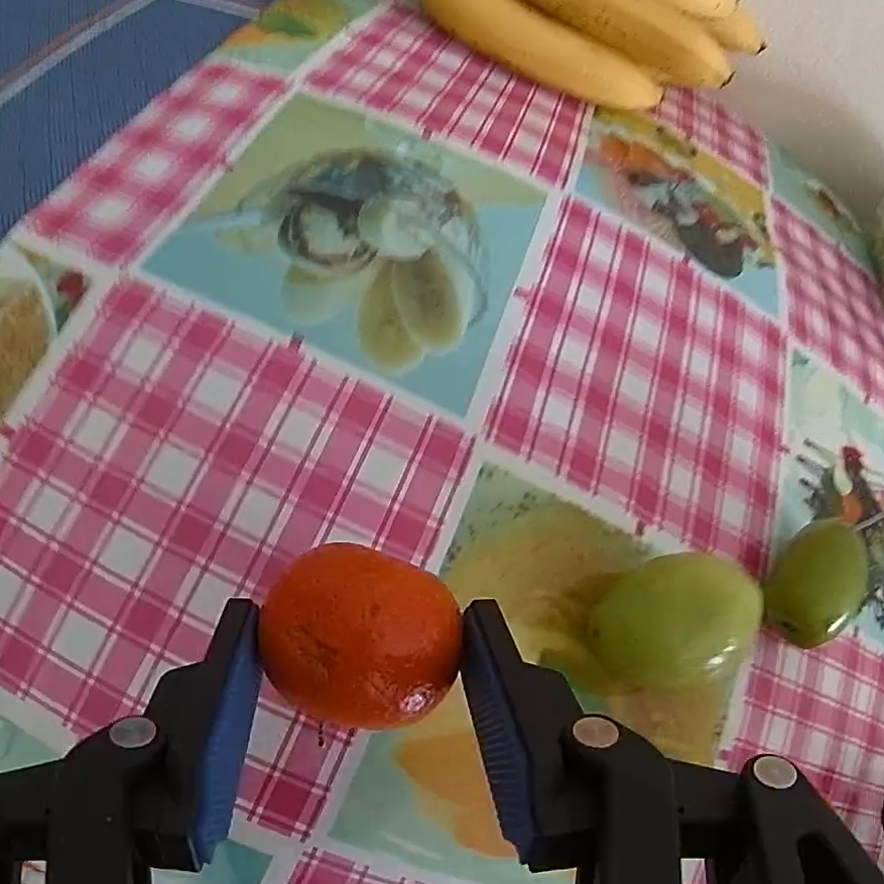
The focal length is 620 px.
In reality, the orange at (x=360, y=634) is 3.8 cm wide.
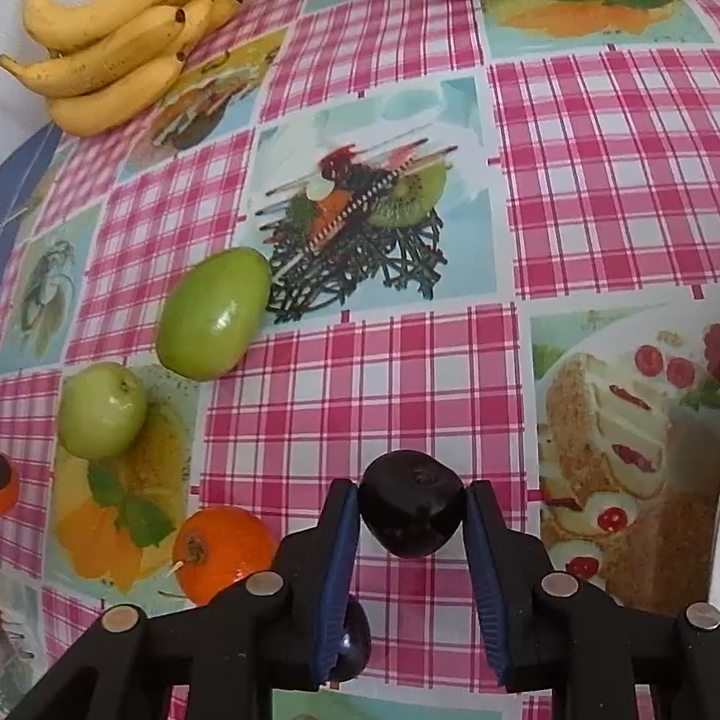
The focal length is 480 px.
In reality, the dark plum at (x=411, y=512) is 2.8 cm wide.
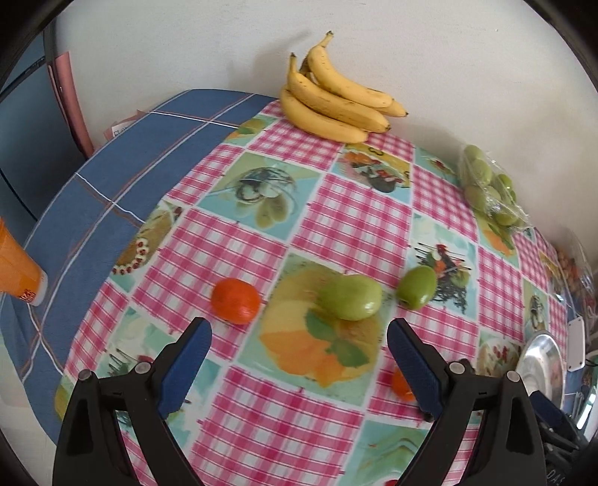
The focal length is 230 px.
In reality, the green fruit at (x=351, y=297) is 3.8 cm wide.
